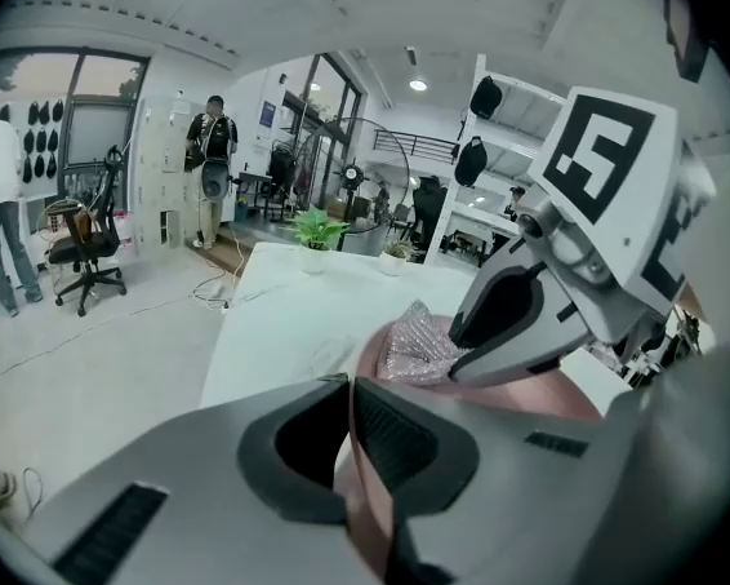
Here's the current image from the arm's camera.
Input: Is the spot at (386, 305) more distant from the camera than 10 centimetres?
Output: Yes
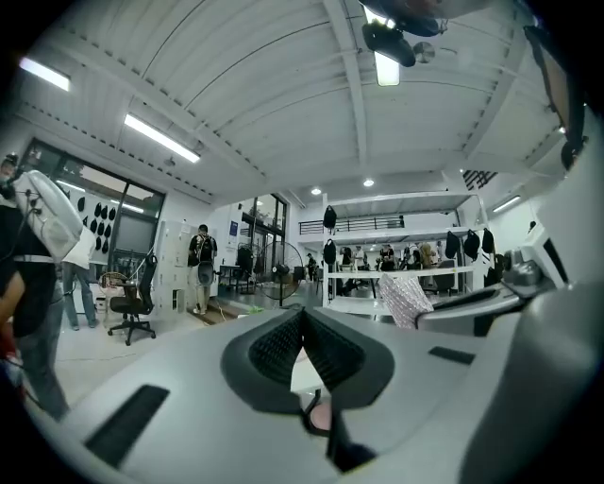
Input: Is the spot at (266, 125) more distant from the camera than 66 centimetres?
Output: Yes
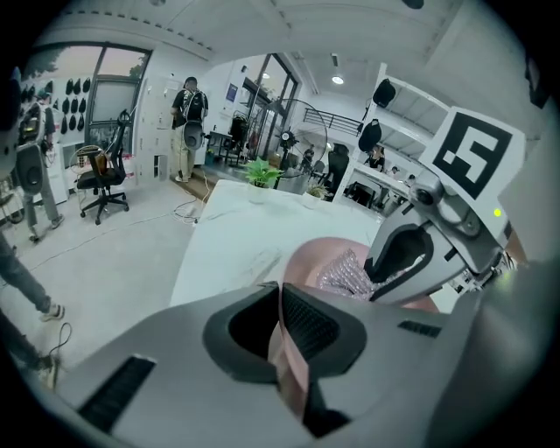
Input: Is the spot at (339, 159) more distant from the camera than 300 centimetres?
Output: No
